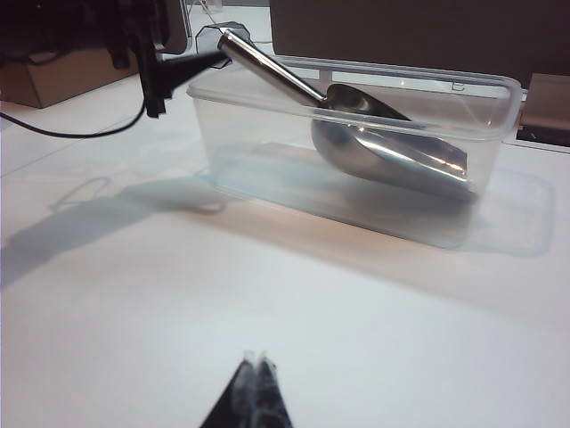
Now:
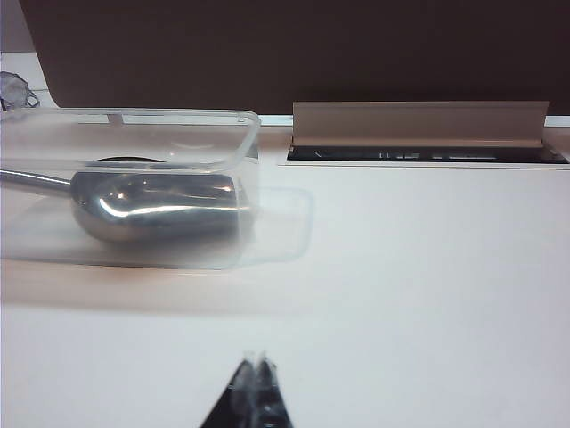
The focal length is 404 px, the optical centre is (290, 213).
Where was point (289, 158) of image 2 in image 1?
[518, 137]
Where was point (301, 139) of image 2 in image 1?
[534, 118]
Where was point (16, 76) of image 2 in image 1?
[242, 26]
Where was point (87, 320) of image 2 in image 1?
[313, 267]
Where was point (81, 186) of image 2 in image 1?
[325, 138]
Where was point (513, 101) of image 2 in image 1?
out of view
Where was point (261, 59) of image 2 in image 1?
[505, 20]
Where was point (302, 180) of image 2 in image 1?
[537, 166]
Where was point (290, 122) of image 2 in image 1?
[520, 96]
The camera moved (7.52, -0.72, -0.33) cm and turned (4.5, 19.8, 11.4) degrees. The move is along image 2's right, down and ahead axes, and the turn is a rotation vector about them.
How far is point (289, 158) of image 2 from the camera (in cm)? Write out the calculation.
Match in image 1: (518, 137)
Lens distortion: small
Without the rotation = (518, 137) rotated by (-4.5, -19.8, -11.4) degrees = (344, 151)
Parallax in x = 344 − 289 = 55 px
Pixels from centre = 344 − 290 = 54 px
Depth = (focal length × move right − pixels from centre × move ahead) / parallax = (404 × 7.52 − 54 × (-0.33)) / 55 = (3038.08 − (-17.82)) / 55 = 3055.9 / 55 = 55.6 cm
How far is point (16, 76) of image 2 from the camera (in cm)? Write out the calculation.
Match in image 1: (242, 26)
Lens distortion: small
Without the rotation = (242, 26) rotated by (-4.5, -19.8, -11.4) degrees = (55, 72)
Parallax in x = 55 − 16 = 39 px
Pixels from centre = 55 − 290 = -235 px
Depth = (focal length × move right − pixels from centre × move ahead) / parallax = (404 × 7.52 − (-235) × (-0.33)) / 39 = (3038.08 − 77.55) / 39 = 2960.53 / 39 = 75.9 cm
